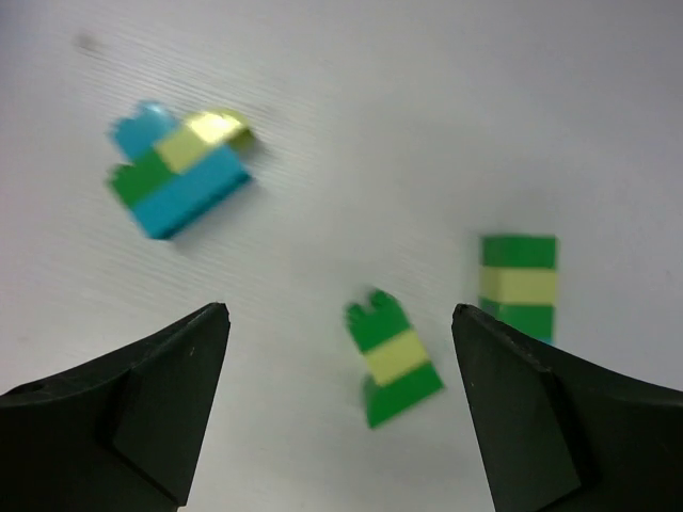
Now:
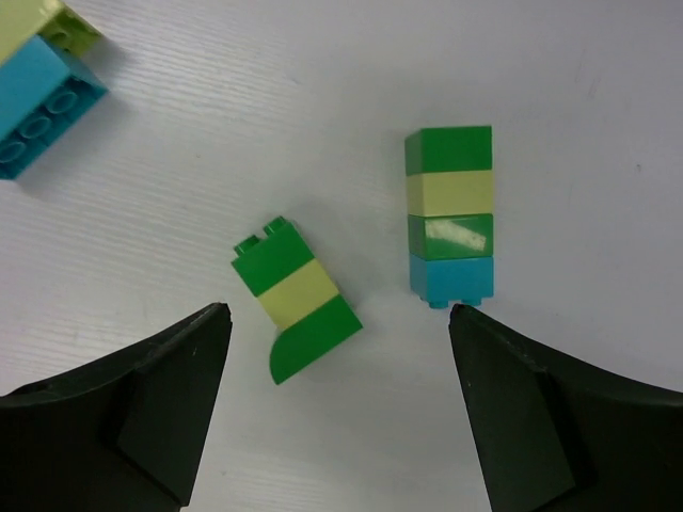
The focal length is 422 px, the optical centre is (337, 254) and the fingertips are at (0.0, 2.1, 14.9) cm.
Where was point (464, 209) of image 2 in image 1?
[533, 300]
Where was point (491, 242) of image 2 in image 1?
[553, 329]
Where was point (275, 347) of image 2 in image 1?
[374, 398]
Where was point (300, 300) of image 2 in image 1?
[397, 361]
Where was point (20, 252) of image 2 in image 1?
[165, 298]
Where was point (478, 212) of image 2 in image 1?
[543, 303]
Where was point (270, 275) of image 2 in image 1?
[374, 338]
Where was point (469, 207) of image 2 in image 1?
[536, 299]
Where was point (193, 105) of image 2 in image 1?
[317, 195]
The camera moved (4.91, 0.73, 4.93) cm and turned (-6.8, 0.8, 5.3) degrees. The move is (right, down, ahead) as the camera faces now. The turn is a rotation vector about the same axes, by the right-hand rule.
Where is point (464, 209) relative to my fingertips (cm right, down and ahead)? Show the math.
In image 1: (533, 300)
Lens distortion: small
With the camera's turn undone = (533, 300) rotated by (6.8, -0.8, -5.3) degrees = (526, 232)
Disparity in x = 526 - 464 = 62 px
Pixels from centre = 526 - 337 = 189 px
Depth = (focal length * move right - pixels from centre * move ahead) / disparity = (422 * 4.91 - 189 * 4.93) / 62 = (2072.02 - 931.77) / 62 = 1140.25 / 62 = 18.4 cm
Right of the camera = (x - centre x) * depth / focal length = (464 - 337) * 18.4 / 422 = 5.5 cm
Down from the camera = (y - centre y) * depth / focal length = (209 - 254) * 18.4 / 422 = -2.0 cm
Offset = (right, down, depth) - fingertips = (5.5, -2.0, 18.4) - (0.0, 2.1, 14.9) = (5.5, -4.1, 3.5) cm
Is that point where the fingertips would close? no
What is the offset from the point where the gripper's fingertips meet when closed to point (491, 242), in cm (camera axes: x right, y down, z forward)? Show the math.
In image 1: (553, 329)
Lens distortion: small
With the camera's turn undone = (553, 329) rotated by (6.8, -0.8, -5.3) degrees = (547, 258)
Disparity in x = 547 - 491 = 56 px
Pixels from centre = 547 - 337 = 210 px
Depth = (focal length * move right - pixels from centre * move ahead) / disparity = (422 * 4.91 - 210 * 4.93) / 56 = (2072.02 - 1035.3) / 56 = 1036.72 / 56 = 18.5 cm
Right of the camera = (x - centre x) * depth / focal length = (491 - 337) * 18.5 / 422 = 6.8 cm
Down from the camera = (y - centre y) * depth / focal length = (242 - 254) * 18.5 / 422 = -0.5 cm
Offset = (right, down, depth) - fingertips = (6.8, -0.5, 18.5) - (0.0, 2.1, 14.9) = (6.8, -2.6, 3.6) cm
Is that point where the fingertips would close? no
